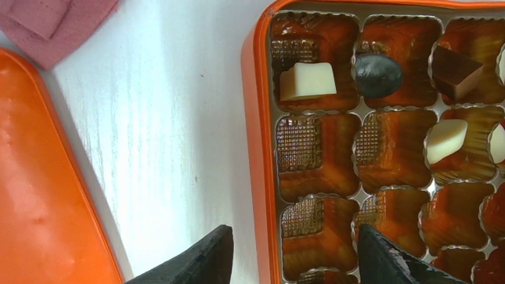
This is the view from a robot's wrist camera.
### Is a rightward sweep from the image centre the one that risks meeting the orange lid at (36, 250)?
no

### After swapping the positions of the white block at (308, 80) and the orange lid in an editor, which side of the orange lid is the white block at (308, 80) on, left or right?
left

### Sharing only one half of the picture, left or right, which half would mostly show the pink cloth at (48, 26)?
left

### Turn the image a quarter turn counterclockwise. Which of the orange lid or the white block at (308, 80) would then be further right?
the orange lid

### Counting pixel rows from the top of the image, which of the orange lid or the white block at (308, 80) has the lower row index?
the white block

